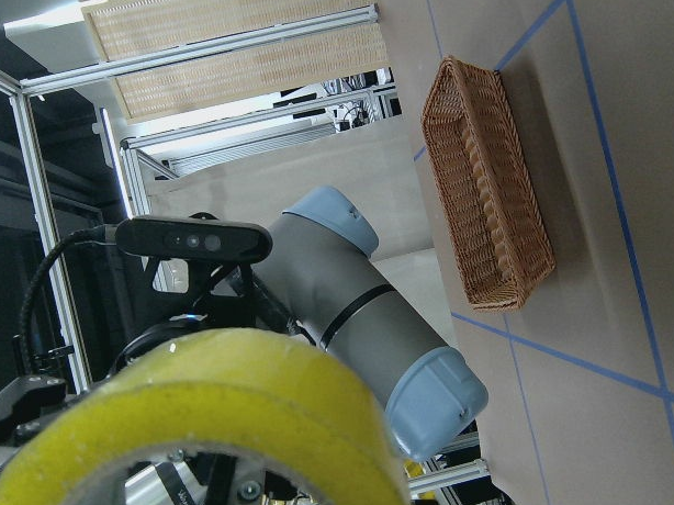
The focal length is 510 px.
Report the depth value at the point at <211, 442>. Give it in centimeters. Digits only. 11.7
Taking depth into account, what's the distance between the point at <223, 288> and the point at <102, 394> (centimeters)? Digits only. 20.1
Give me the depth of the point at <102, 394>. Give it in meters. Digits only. 0.125
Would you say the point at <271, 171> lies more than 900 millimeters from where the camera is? Yes
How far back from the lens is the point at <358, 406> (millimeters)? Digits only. 148
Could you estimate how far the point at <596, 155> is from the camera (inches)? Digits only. 19.4
